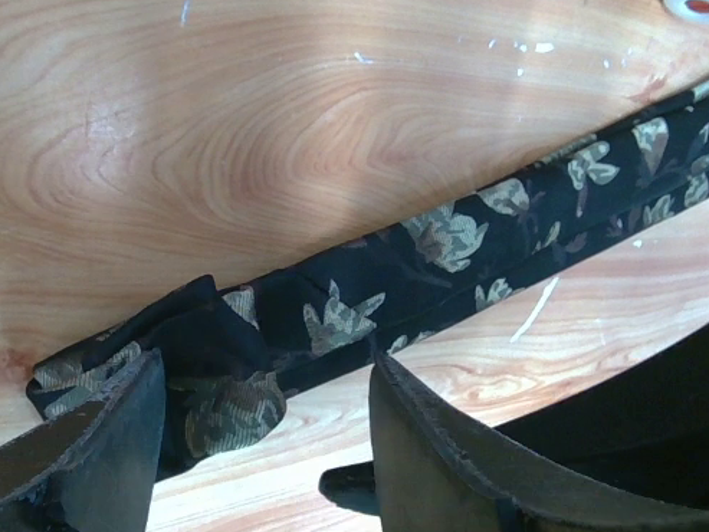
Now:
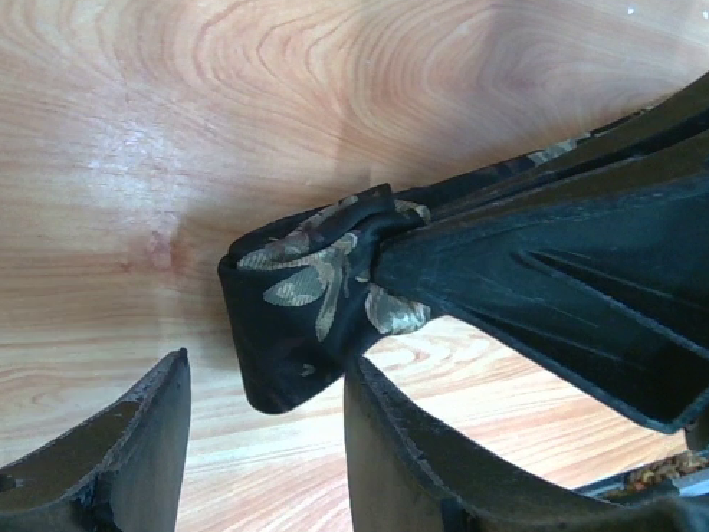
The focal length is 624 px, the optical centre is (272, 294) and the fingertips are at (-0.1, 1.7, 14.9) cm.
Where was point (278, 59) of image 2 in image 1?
[121, 174]
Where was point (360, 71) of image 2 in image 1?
[215, 172]
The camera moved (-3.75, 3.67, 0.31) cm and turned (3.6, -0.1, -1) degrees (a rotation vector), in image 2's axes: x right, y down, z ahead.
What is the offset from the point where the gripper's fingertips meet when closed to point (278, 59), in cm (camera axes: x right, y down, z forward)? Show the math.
In image 1: (121, 174)
Lens distortion: small
With the camera's turn undone = (121, 174) rotated by (-3.6, 0.1, 1) degrees = (125, 212)
Parallax in x = 125 - 278 = -153 px
Pixels from centre = 125 - 272 = -147 px
Depth = (focal length * move right - pixels from centre * move ahead) / parallax = (624 * (-3.75) - (-147) * 0.31) / (-153) = (-2340 - (-45.57)) / (-153) = -2294.43 / (-153) = 15.0 cm
Right of the camera = (x - centre x) * depth / focal length = (278 - 272) * 15.0 / 624 = 0.1 cm
Down from the camera = (y - centre y) * depth / focal length = (59 - 294) * 15.0 / 624 = -5.6 cm
From the fingertips = (right, down, depth) - fingertips = (0.1, -5.6, 15.0) - (-0.1, 1.7, 14.9) = (0.2, -7.3, 0.1) cm
Is that point where the fingertips would close? no
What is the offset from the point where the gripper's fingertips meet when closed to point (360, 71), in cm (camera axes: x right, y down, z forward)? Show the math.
In image 1: (215, 172)
Lens distortion: small
With the camera's turn undone = (215, 172) rotated by (-3.6, 0.1, 1) degrees = (218, 211)
Parallax in x = 218 - 360 = -142 px
Pixels from centre = 218 - 272 = -54 px
Depth = (focal length * move right - pixels from centre * move ahead) / parallax = (624 * (-3.75) - (-54) * 0.31) / (-142) = (-2340 - (-16.74)) / (-142) = -2323.26 / (-142) = 16.4 cm
Right of the camera = (x - centre x) * depth / focal length = (360 - 272) * 16.4 / 624 = 2.3 cm
Down from the camera = (y - centre y) * depth / focal length = (71 - 294) * 16.4 / 624 = -5.9 cm
From the fingertips = (right, down, depth) - fingertips = (2.3, -5.9, 16.4) - (-0.1, 1.7, 14.9) = (2.4, -7.6, 1.5) cm
Is that point where the fingertips would close? no
